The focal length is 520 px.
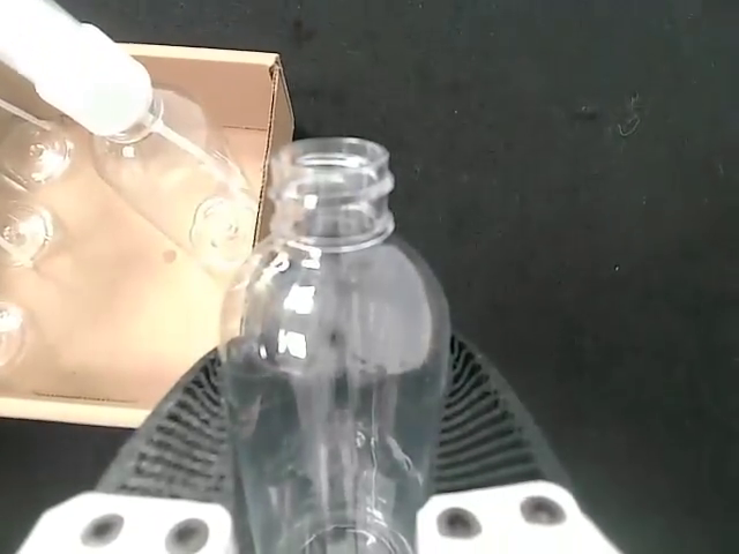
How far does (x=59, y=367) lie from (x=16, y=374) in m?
0.020

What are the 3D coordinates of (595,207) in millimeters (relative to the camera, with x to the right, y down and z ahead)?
(110, -30, 248)

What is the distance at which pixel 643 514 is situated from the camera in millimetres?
214

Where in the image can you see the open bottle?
(335, 335)

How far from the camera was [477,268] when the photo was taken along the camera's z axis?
0.797 feet

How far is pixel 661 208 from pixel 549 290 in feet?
0.220

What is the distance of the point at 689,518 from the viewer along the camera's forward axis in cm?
21.2

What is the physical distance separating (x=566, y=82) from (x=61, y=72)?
0.230 metres

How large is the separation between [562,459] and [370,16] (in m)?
0.240

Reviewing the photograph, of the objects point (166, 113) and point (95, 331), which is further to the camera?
point (95, 331)

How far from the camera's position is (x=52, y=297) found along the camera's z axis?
0.248 m

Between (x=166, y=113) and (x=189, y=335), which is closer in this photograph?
(x=166, y=113)

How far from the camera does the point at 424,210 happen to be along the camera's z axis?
25.2 cm

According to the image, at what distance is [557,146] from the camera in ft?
0.846

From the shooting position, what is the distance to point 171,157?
0.175 meters

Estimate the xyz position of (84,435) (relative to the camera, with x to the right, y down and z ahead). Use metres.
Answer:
(-0.123, 0.073, 0.233)

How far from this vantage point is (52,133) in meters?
0.270

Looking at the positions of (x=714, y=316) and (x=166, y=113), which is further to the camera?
(x=714, y=316)
